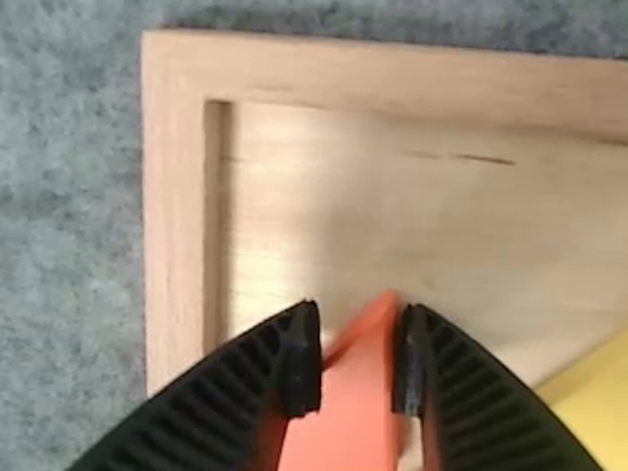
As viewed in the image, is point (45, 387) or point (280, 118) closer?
point (280, 118)

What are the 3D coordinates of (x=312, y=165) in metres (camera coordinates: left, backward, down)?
(0.000, -0.138, -0.013)

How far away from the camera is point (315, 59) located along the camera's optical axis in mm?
125

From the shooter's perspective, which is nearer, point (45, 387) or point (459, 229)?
point (459, 229)

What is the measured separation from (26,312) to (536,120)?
0.115m

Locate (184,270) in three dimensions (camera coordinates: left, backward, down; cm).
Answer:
(2.5, -14.4, 0.7)

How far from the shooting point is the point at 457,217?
13.6 cm

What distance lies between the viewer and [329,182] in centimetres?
13.9

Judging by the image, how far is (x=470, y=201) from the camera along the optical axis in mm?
134

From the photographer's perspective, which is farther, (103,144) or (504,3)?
(103,144)

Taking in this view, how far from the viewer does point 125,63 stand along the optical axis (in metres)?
0.139

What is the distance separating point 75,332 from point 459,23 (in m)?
0.104

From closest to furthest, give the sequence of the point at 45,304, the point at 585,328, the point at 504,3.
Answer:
the point at 504,3
the point at 585,328
the point at 45,304

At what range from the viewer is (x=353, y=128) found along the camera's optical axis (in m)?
0.133

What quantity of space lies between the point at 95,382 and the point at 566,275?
10.4 centimetres

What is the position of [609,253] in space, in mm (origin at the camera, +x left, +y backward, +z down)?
(-54, -131, 3)

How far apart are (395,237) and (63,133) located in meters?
0.069

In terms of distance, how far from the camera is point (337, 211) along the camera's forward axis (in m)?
0.141

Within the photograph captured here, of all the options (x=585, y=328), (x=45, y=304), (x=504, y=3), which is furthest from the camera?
(x=45, y=304)

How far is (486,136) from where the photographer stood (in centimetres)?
12.8

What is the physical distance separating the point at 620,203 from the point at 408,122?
41mm

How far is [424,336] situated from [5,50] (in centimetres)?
9.7

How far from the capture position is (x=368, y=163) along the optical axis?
0.445 ft
